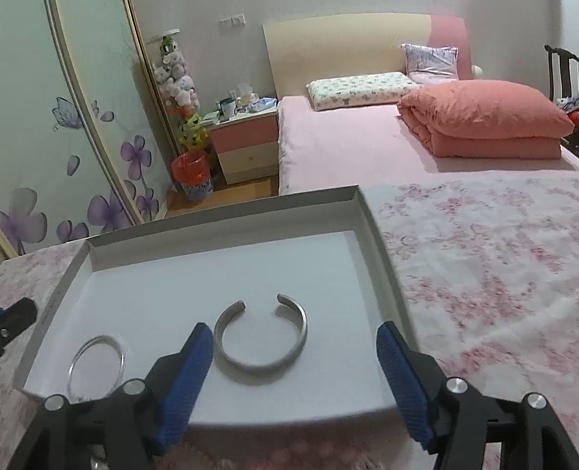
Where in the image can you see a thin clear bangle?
[97, 365]

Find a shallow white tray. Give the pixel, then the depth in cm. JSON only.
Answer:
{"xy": [152, 258], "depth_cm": 30.5}

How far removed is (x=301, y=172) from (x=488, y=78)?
6.692 ft

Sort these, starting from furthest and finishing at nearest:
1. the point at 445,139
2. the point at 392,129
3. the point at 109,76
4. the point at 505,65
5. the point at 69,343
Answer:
the point at 505,65 → the point at 109,76 → the point at 392,129 → the point at 445,139 → the point at 69,343

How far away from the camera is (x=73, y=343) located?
0.227 m

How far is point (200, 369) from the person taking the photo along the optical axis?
9.2 cm

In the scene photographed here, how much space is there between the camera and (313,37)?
1.699 m

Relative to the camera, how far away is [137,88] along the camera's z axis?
5.569 ft

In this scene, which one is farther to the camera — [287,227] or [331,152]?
[331,152]

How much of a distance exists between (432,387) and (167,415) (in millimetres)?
74

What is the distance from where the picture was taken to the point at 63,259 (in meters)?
0.360

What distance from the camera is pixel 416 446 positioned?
4.90 inches

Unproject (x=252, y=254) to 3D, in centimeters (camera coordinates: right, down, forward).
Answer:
(-3.5, 1.8, 28.0)

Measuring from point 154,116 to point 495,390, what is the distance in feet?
7.668

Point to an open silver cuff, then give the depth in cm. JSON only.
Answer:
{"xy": [262, 338], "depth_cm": 20.5}

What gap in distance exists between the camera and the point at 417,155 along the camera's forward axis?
103.6 cm

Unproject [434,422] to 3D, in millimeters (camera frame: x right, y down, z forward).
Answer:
(38, 49, 60)

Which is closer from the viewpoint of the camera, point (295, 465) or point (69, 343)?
point (295, 465)

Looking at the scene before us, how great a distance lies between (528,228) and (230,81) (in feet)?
7.016

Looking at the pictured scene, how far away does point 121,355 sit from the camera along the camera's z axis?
0.674ft
